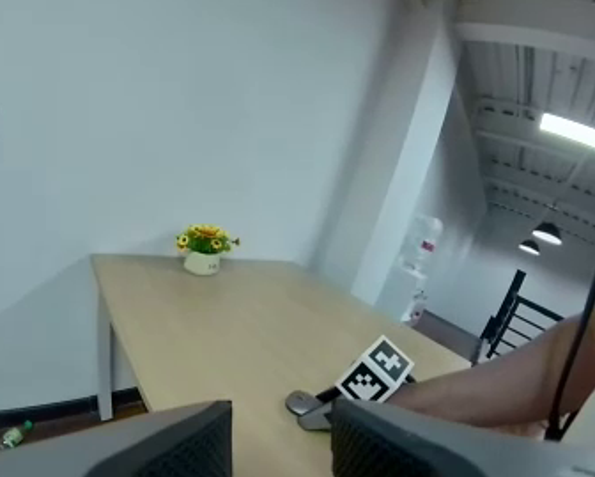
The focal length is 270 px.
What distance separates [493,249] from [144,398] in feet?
19.307

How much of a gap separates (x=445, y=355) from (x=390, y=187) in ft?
3.436

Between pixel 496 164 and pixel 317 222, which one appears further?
pixel 496 164

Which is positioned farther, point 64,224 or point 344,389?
point 64,224

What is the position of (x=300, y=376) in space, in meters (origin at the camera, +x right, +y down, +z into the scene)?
(0.007, 0.295, 0.522)

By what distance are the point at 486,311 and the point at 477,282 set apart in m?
0.592

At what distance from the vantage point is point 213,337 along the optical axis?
56.1cm

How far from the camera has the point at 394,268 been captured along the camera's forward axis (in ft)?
7.565

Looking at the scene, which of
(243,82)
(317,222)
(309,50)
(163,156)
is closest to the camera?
(163,156)

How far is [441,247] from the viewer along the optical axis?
383.3 centimetres

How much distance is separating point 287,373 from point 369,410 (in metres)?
0.496

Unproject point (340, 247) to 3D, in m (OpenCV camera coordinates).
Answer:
(0.287, 0.056, 1.755)

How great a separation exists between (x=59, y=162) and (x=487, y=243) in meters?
5.994

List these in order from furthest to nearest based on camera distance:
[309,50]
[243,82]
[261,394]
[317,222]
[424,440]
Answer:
[317,222] → [309,50] → [243,82] → [261,394] → [424,440]

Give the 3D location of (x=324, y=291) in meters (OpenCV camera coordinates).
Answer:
(0.123, 0.234, 1.160)

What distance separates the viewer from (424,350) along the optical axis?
2.790 feet

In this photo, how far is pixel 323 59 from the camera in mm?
1216

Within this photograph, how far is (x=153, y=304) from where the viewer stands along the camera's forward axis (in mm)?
610

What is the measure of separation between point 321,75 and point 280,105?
306 mm

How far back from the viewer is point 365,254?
1671mm

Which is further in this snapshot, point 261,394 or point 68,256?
point 68,256

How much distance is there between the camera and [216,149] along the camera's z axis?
0.999m

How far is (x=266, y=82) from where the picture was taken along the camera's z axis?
1.051 metres
